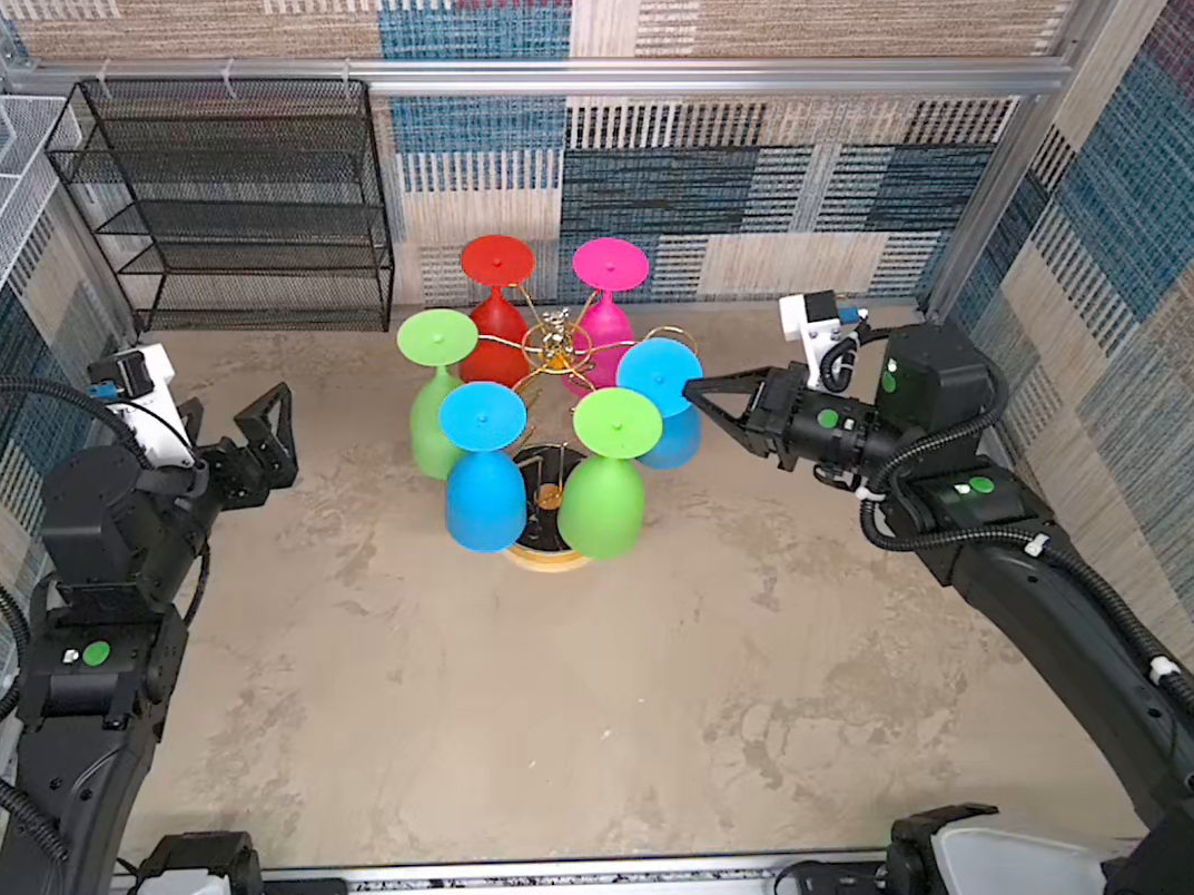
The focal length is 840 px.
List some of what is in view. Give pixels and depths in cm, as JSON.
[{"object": "black mesh shelf rack", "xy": [238, 205], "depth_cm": 113.0}]
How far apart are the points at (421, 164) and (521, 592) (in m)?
0.548
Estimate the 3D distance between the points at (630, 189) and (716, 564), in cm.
49.6
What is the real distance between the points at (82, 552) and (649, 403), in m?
0.448
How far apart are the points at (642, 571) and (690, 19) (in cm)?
62.3
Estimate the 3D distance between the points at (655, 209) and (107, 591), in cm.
85.4
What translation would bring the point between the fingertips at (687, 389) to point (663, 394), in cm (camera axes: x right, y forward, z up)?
-2.1, -0.3, -0.5
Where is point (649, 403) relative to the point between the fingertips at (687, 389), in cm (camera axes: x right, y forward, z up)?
-3.7, -1.8, -1.3
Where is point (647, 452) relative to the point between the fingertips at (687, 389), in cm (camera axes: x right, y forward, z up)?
-4.4, -4.7, -5.3
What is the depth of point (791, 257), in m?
1.216
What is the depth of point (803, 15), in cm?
93.1
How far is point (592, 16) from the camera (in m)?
0.929
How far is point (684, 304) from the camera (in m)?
1.283
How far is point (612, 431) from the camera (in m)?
0.717
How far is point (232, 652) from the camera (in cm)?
91.4
